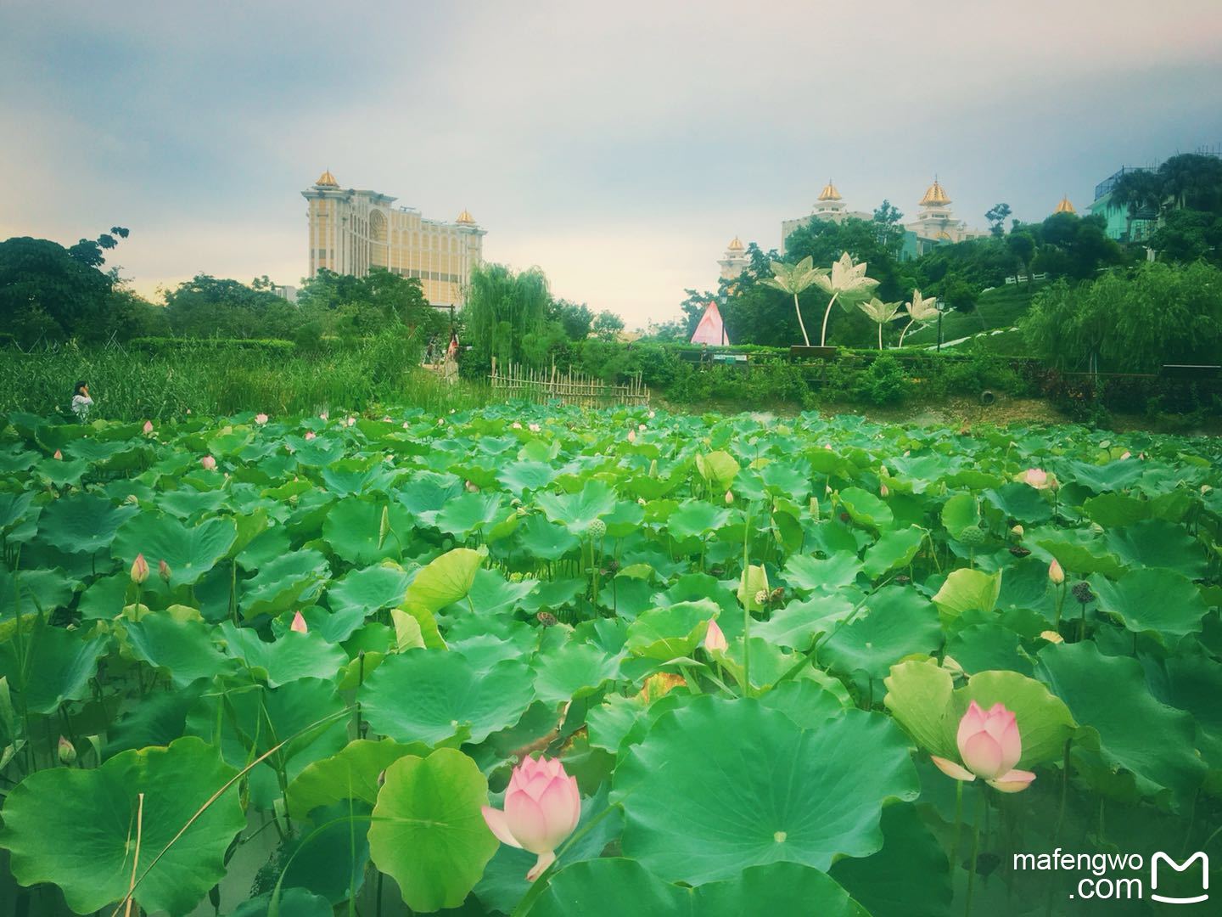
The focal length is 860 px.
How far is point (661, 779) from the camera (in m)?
1.339
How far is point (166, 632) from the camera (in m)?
1.604
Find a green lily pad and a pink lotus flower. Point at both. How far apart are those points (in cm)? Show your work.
Green lily pad: pixel (758, 789), depth ≈ 134.0 cm
Pink lotus flower: pixel (536, 811), depth ≈ 128.9 cm
Gap across the image ≈ 34.1 cm
Depth gap = 134.0 - 128.9 = 5.1 cm
Total distance = √(gap across the image² + depth gap²) = √(34.1² + 5.1²) = 34.5 cm
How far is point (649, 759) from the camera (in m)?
1.345
